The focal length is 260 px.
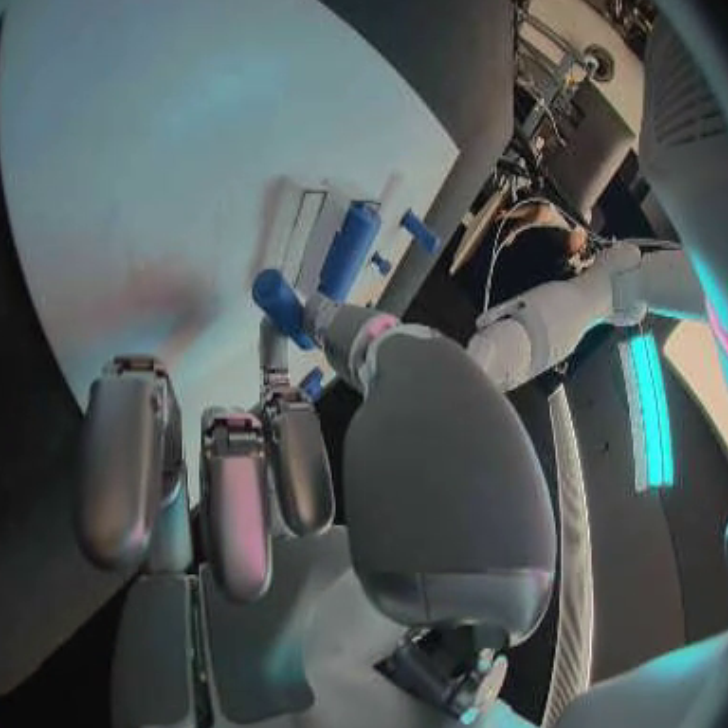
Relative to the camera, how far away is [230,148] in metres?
0.074

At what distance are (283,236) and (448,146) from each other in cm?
22.5

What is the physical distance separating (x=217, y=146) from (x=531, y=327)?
1.435 feet

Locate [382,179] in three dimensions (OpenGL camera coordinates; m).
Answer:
(0.016, 0.112, -0.177)

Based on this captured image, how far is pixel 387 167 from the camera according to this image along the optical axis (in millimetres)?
173

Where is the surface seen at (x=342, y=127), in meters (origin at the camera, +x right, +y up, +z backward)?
(-0.008, 0.099, -0.113)

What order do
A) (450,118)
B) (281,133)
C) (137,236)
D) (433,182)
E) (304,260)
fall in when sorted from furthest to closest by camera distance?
(433,182)
(450,118)
(304,260)
(281,133)
(137,236)

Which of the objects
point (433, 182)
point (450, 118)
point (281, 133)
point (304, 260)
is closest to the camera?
point (281, 133)

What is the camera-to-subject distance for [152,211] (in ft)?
0.205

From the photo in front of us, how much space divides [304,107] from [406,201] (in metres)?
0.178

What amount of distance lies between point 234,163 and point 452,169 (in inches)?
12.67

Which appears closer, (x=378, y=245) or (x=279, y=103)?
(x=279, y=103)

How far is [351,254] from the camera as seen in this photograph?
158mm

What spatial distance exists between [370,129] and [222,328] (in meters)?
0.131

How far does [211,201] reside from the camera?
0.268 feet

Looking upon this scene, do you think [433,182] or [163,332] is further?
[433,182]

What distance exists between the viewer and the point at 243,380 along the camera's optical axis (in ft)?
0.638

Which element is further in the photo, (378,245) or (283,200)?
(378,245)

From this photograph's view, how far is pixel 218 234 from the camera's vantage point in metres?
0.094

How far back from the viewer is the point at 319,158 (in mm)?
115

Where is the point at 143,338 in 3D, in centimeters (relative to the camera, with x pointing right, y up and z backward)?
(-9.8, 1.1, -8.7)

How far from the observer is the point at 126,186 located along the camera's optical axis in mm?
49
